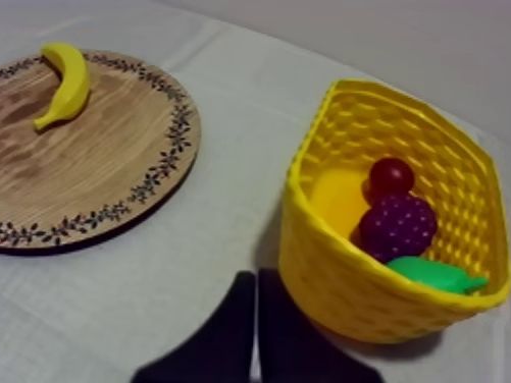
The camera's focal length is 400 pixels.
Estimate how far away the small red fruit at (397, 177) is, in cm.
40.9
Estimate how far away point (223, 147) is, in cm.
40.3
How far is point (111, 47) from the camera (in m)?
0.49
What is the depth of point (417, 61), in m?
0.58
